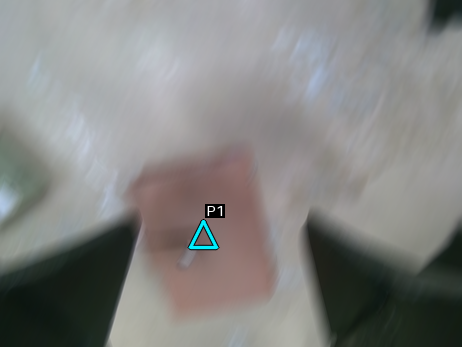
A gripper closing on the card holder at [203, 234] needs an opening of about 3 inches.
